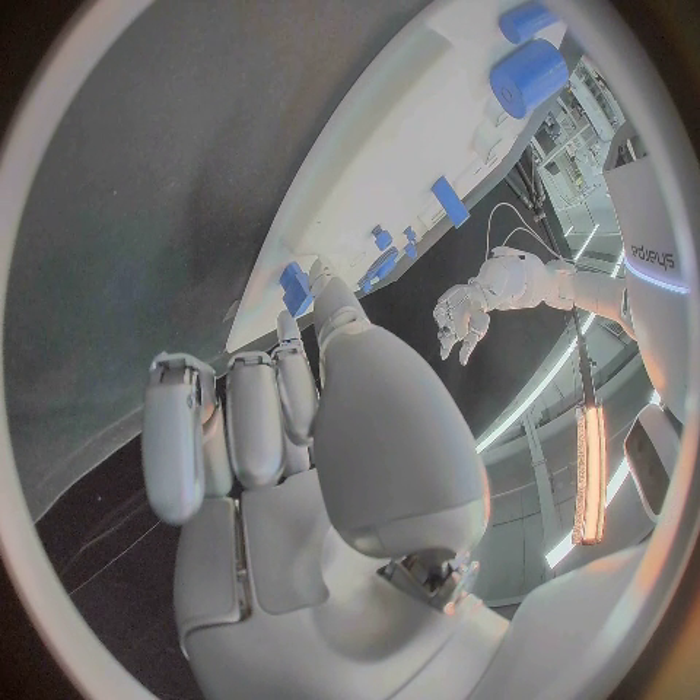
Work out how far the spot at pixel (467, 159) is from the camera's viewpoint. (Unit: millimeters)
151 mm from the camera.
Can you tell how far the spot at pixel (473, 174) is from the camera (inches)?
Depth: 7.9 in.
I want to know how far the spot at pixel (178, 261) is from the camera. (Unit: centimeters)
Maybe 6.5 cm.
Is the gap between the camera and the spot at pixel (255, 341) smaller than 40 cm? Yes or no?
yes
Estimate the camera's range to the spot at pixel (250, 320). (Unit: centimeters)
15.5 cm, roughly.
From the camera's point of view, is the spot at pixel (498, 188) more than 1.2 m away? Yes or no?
no
